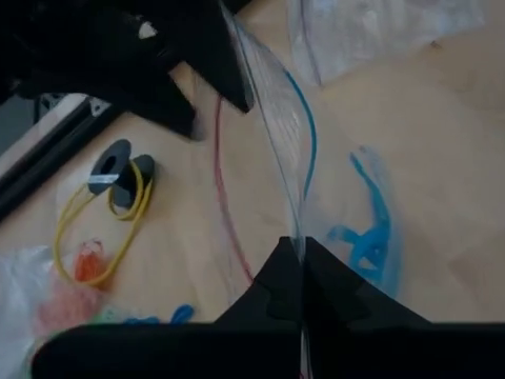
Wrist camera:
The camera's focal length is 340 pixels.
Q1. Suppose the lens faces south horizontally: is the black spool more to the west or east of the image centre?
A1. east

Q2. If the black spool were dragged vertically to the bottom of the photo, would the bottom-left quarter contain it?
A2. yes

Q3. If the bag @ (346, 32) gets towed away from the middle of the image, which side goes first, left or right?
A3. right

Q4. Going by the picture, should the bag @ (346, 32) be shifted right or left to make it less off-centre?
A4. left

